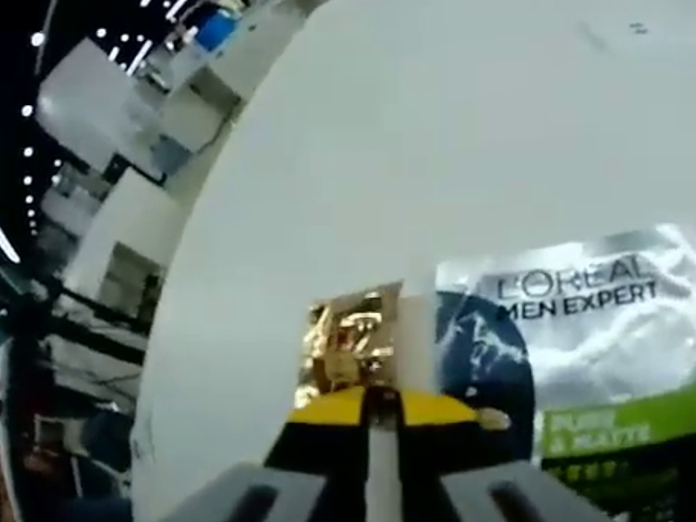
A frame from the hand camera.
**The gold sachet near [351, 342] is less than 0.3 m from camera, true?
(A) No
(B) Yes**
(B)

**Which of point [202, 11] and the pouch near [596, 344] is at the front, depth-wise?
(A) the pouch near [596, 344]
(B) point [202, 11]**
(A)

**How far off is point [455, 273] from whoever took this picture?
(A) 0.061 m
(B) 0.133 m**
(B)

